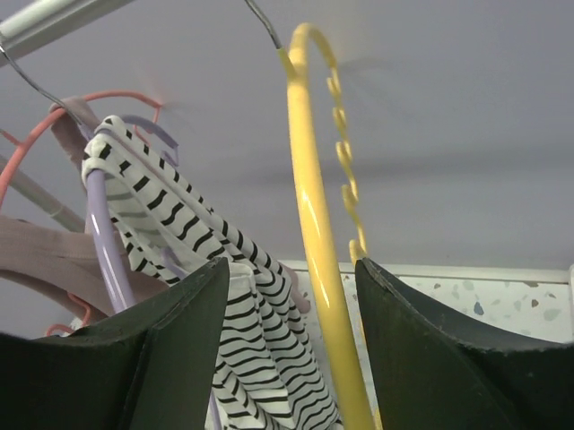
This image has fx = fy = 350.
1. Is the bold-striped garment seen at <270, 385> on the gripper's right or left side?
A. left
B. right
A.
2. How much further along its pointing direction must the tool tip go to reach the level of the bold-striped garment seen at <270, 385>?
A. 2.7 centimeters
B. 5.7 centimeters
A.
